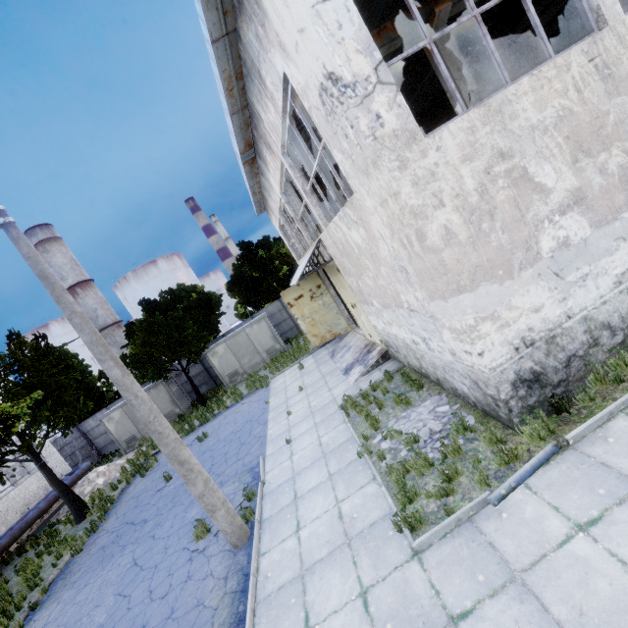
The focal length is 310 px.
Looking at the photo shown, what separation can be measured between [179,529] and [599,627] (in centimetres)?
1006

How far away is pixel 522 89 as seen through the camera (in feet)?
17.0

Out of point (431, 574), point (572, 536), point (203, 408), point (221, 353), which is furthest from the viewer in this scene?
point (221, 353)

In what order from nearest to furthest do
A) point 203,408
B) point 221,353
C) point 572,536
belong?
1. point 572,536
2. point 203,408
3. point 221,353

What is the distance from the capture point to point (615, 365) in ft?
18.9

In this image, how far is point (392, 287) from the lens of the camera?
7383 millimetres

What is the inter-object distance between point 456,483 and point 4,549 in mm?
21905

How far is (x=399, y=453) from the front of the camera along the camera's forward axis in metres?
7.08

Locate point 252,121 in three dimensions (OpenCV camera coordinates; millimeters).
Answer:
(-2054, -6457, 10516)

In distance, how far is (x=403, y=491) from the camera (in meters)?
5.65

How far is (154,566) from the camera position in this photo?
8.52 m

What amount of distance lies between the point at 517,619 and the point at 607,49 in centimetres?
856

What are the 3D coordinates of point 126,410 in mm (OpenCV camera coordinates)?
(-14035, 7219, 23453)

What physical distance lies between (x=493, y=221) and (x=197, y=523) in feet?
34.4

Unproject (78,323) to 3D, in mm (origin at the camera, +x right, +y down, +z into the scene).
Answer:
(-4915, 195, 6566)

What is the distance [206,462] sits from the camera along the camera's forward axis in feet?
43.3

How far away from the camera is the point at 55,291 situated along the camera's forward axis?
21.2 ft

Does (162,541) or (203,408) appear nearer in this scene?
(162,541)

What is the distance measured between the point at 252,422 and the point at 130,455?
14.3 m

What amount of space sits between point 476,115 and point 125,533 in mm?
16068

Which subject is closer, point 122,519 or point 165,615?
point 165,615

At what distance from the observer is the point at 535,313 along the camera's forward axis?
5.54 metres

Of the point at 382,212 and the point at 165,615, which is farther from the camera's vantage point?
the point at 165,615
